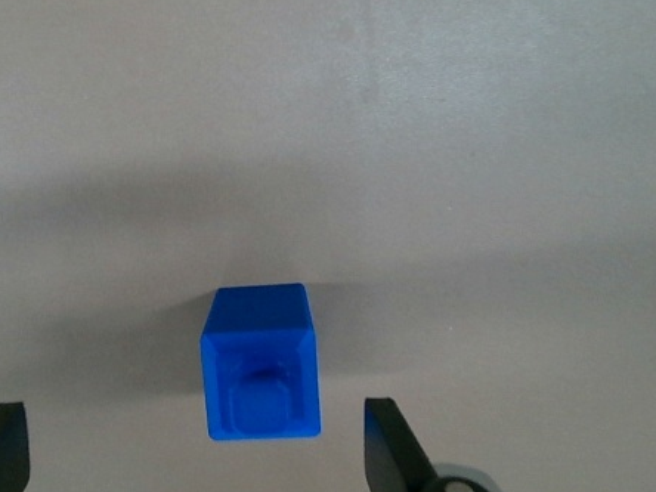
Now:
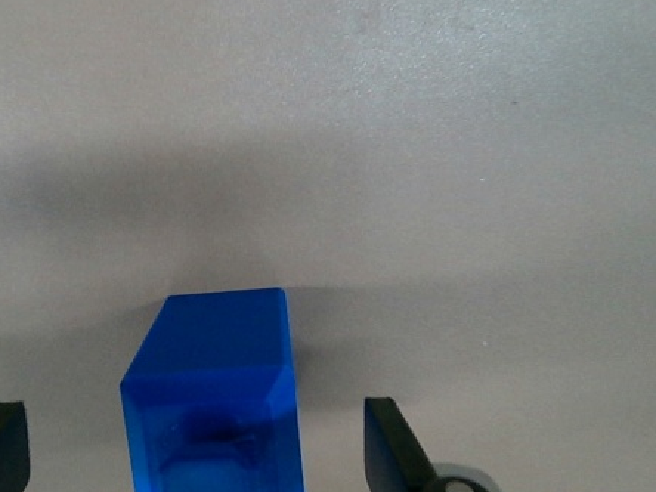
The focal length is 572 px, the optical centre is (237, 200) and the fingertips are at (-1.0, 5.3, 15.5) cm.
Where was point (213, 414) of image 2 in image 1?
[262, 357]
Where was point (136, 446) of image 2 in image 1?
[210, 378]
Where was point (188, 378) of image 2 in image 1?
[243, 336]
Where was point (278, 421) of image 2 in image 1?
[304, 365]
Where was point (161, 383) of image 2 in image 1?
[228, 338]
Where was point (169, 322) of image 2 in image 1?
[219, 305]
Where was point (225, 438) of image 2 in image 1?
[270, 373]
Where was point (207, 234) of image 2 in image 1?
[241, 241]
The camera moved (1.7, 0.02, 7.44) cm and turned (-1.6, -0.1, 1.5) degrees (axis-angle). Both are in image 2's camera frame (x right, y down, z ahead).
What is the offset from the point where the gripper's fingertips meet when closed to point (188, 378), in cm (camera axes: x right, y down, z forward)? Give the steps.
Same point in image 1: (243, 336)
Lens distortion: small
Without the rotation = (243, 336) rotated by (1.6, 0.1, -1.5) degrees = (247, 319)
Parallax in x = 247 - 188 = 59 px
Pixels from centre = 247 - 237 = 10 px
Depth = (focal length * move right - pixels from centre * move ahead) / parallax = (572 * 1.7 - 10 * 7.44) / 59 = (972.4 - 74.4) / 59 = 898 / 59 = 15.2 cm
Right of the camera = (x - centre x) * depth / focal length = (188 - 237) * 15.2 / 572 = -1.3 cm
Down from the camera = (y - centre y) * depth / focal length = (378 - 200) * 15.2 / 572 = 4.7 cm
From the fingertips = (right, down, depth) - fingertips = (-1.3, 4.7, 15.2) - (-1.0, 5.3, 15.5) = (-0.3, -0.6, -0.3) cm
Would closing now pinch that exact spot? yes
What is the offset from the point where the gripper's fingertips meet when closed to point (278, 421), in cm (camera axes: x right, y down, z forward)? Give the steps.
Same point in image 1: (304, 365)
Lens distortion: small
Without the rotation = (304, 365) rotated by (1.6, 0.1, -1.5) degrees = (309, 346)
Parallax in y = 346 - 421 = -75 px
Pixels from centre = 346 - 200 = 146 px
Depth = (focal length * move down - pixels from centre * move ahead) / parallax = (572 * 0.02 - 146 * 7.44) / (-75) = (11.44 - 1086.24) / (-75) = -1074.8 / (-75) = 14.3 cm
Right of the camera = (x - centre x) * depth / focal length = (278 - 237) * 14.3 / 572 = 1.0 cm
Down from the camera = (y - centre y) * depth / focal length = (421 - 200) * 14.3 / 572 = 5.5 cm
From the fingertips = (right, down, depth) - fingertips = (1.0, 5.5, 14.3) - (-1.0, 5.3, 15.5) = (2.0, 0.2, -1.2) cm
Would closing now pinch that exact spot? maybe
